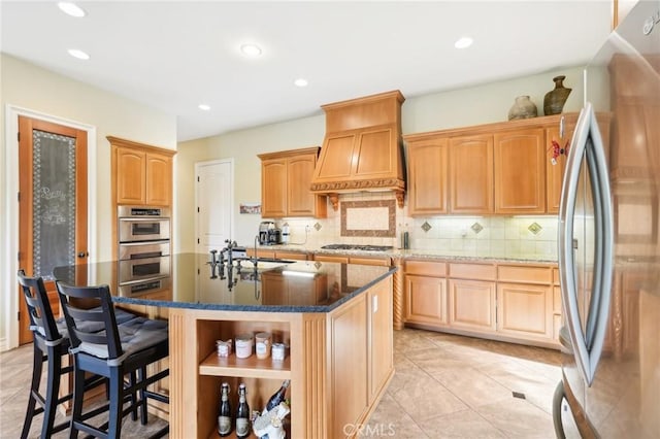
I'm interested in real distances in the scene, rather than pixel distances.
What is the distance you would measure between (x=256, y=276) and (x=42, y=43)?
322cm

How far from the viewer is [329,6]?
2426 millimetres

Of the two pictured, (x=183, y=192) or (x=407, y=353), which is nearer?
(x=407, y=353)

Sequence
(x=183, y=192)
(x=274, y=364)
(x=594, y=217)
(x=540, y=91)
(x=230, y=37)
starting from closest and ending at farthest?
(x=594, y=217), (x=274, y=364), (x=230, y=37), (x=540, y=91), (x=183, y=192)

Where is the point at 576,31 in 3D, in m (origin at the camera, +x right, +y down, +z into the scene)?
(2.25, -1.71, 2.76)

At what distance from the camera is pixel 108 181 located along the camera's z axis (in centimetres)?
390

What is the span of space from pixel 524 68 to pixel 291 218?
12.4ft

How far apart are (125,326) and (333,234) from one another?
3303 mm

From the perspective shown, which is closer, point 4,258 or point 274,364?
point 274,364

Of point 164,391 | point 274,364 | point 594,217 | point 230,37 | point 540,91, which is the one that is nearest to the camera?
point 594,217

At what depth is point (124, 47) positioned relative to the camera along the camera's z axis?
9.82ft

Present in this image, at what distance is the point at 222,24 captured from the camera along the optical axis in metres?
2.65

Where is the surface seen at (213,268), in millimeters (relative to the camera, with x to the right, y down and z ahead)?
(-843, 356, 2199)

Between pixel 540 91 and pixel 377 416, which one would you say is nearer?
pixel 377 416

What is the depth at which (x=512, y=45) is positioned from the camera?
2.96m

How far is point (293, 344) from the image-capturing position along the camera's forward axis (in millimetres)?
1364

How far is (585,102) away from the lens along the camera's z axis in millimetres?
975

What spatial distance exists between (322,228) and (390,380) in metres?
2.82

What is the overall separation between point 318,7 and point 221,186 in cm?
423

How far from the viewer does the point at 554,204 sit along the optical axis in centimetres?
317

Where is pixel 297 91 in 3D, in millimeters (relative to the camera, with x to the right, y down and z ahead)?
(-432, -1707, 4023)

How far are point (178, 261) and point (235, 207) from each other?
3.26 metres

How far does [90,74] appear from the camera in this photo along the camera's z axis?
11.5 feet
